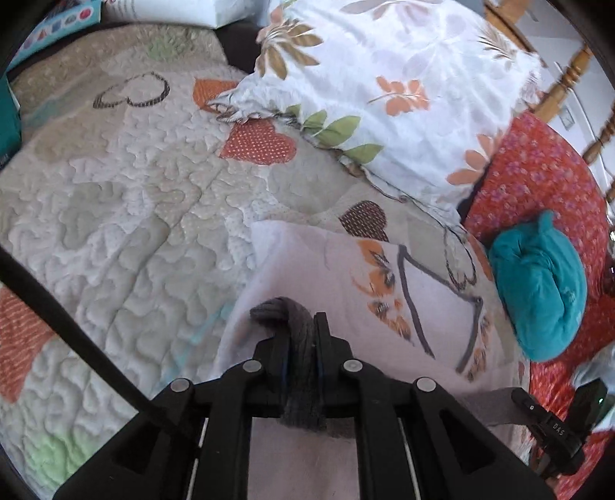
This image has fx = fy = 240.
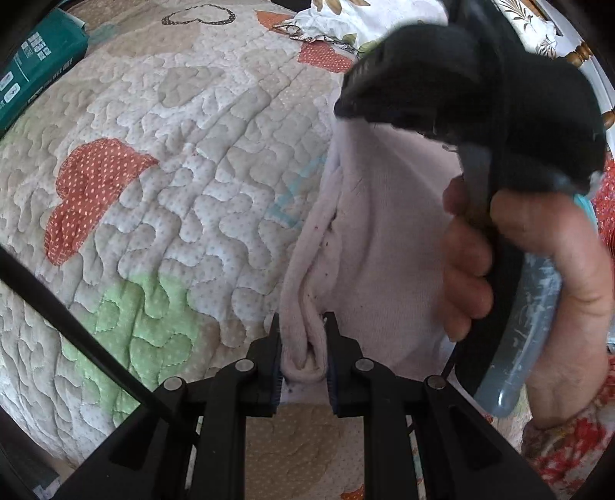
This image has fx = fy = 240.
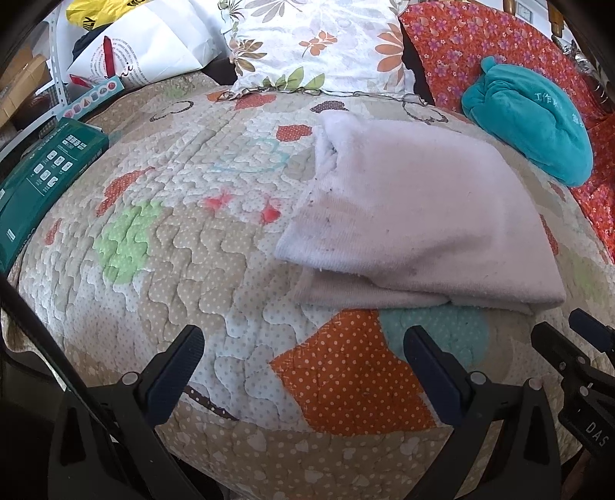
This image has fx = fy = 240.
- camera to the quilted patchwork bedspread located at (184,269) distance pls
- ~16.0 cm
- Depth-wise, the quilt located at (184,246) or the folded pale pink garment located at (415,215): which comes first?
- the folded pale pink garment
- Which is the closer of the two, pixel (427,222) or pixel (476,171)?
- pixel (427,222)
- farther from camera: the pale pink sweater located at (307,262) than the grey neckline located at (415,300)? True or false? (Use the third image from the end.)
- false
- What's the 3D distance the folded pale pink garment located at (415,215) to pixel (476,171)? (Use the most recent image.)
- ~10.0 cm
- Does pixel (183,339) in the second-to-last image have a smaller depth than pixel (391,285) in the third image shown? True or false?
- true
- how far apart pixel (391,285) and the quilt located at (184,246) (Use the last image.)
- ~15.4 cm
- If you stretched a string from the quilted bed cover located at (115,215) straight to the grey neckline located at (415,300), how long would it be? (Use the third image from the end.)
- ~30.2 cm
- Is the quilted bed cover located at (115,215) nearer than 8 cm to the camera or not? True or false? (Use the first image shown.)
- false
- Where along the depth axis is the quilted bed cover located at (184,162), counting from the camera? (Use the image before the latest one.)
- ~13.3 cm
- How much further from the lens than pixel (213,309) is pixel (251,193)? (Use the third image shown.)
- ~7.0 cm
